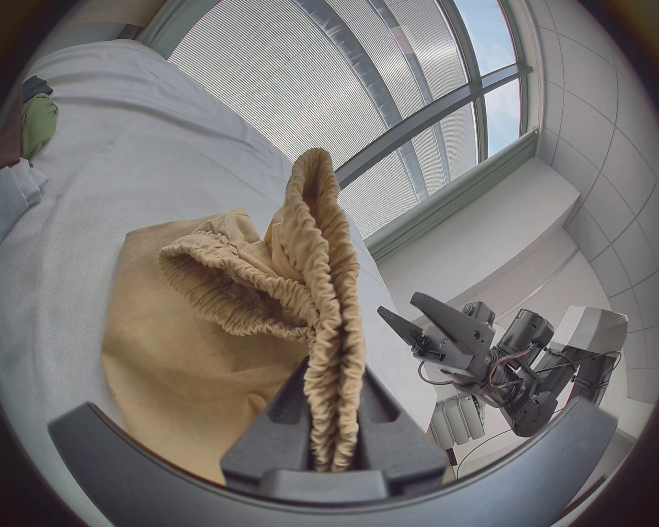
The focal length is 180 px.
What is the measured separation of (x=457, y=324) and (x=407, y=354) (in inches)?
27.21

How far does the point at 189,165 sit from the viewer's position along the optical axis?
0.257 m

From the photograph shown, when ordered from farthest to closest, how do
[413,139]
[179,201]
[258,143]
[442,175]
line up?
[442,175], [413,139], [258,143], [179,201]

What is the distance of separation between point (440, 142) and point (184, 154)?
5.667 ft

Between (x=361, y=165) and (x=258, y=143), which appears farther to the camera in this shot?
(x=361, y=165)

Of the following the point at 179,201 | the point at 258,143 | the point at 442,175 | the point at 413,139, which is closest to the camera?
the point at 179,201

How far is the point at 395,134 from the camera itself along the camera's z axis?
1075 mm

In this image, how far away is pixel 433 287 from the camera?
1668mm

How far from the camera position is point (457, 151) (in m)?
1.278

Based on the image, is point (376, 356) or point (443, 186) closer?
point (376, 356)

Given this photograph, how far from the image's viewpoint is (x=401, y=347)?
26.22 inches

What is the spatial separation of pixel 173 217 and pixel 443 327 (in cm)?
33.7

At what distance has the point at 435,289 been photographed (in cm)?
165.6

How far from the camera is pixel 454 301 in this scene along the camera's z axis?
1605 mm

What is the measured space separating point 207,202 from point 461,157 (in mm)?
2083

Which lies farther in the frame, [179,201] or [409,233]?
[409,233]

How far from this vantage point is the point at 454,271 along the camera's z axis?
1.598m

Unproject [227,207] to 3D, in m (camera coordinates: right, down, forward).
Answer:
(-0.194, -0.108, 0.300)

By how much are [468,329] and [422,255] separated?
6.291 ft

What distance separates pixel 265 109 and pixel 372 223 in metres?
1.302

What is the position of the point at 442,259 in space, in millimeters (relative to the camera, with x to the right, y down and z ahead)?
(1187, -53, 1689)

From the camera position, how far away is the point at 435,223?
1.736m

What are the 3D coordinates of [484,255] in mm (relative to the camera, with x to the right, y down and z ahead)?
(1590, -87, 1476)
